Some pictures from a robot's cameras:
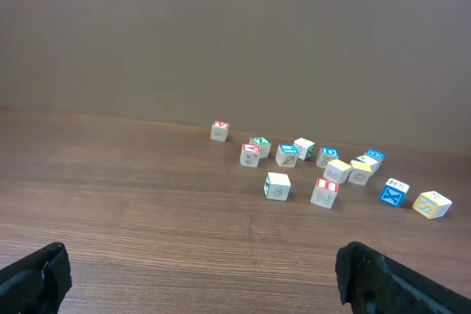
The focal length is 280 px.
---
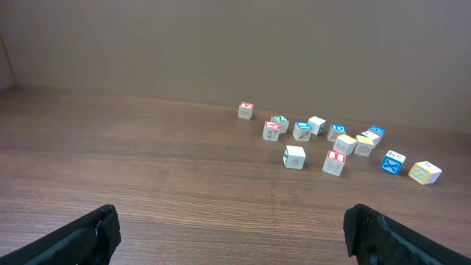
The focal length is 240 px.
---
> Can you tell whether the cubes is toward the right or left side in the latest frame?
right
